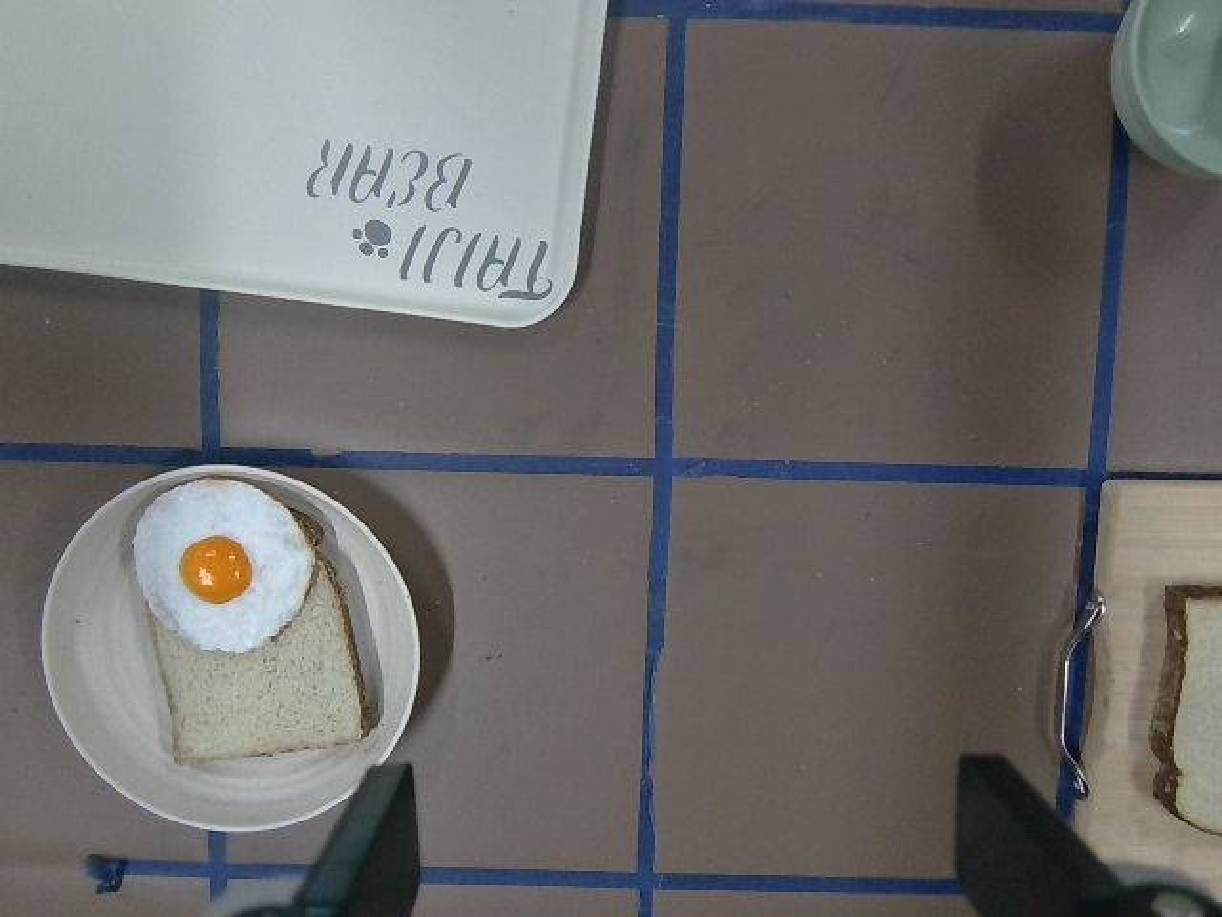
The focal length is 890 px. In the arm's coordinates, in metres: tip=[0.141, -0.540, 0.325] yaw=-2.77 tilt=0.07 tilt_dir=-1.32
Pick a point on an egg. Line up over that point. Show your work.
Egg: at (222, 554)
Spot straight below the gripper: (634, 538)
Offset right in the image ~ -0.215 m
Offset up in the image ~ 0.000 m
Image right, in the arm's axes = (cos(yaw), sin(yaw)) = (cos(-2.77), sin(-2.77)) = (-0.932, -0.363)
Image up, in the arm's axes = (-sin(yaw), cos(yaw)) = (0.363, -0.932)
Move = offset right * image right + offset up * image up = -0.215 * (-0.932, -0.363) + 0.000 * (0.363, -0.932) = (0.200, 0.078) m
Goal = tip + move = (0.141, -0.540) + (0.200, 0.078) = (0.341, -0.462) m
Length of the move = sqrt(0.200**2 + 0.078**2) = 0.215 m
Lined up to begin with (within 0.02 m)? 0.215 >= 0.02, so no
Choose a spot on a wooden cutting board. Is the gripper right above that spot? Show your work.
Wooden cutting board: at (1159, 526)
Spot straight below the gripper: (634, 538)
Offset right in the image ~ 0.281 m
Offset up in the image ~ 0.003 m
Image right, in the arm's axes = (cos(yaw), sin(yaw)) = (cos(-2.77), sin(-2.77)) = (-0.932, -0.363)
Image up, in the arm's axes = (-sin(yaw), cos(yaw)) = (0.363, -0.932)
Move = offset right * image right + offset up * image up = 0.281 * (-0.932, -0.363) + 0.003 * (0.363, -0.932) = (-0.261, -0.105) m
Goal = tip + move = (0.141, -0.540) + (-0.261, -0.105) = (-0.120, -0.645) m
Length of the move = sqrt((-0.261)**2 + (-0.105)**2) = 0.281 m
Lined up (within 0.02 m)? 0.281 >= 0.02, so no
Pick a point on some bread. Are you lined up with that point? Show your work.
Bread: at (1186, 730)
Spot straight below the gripper: (634, 538)
Offset right in the image ~ 0.293 m
Offset up in the image ~ -0.105 m
Image right, in the arm's axes = (cos(yaw), sin(yaw)) = (cos(-2.77), sin(-2.77)) = (-0.932, -0.363)
Image up, in the arm's axes = (-sin(yaw), cos(yaw)) = (0.363, -0.932)
Move = offset right * image right + offset up * image up = 0.293 * (-0.932, -0.363) + (-0.105) * (0.363, -0.932) = (-0.311, -0.008) m
Goal = tip + move = (0.141, -0.540) + (-0.311, -0.008) = (-0.170, -0.548) m
Length of the move = sqrt((-0.311)**2 + (-0.008)**2) = 0.311 m
Lined up (within 0.02 m)? 0.311 >= 0.02, so no
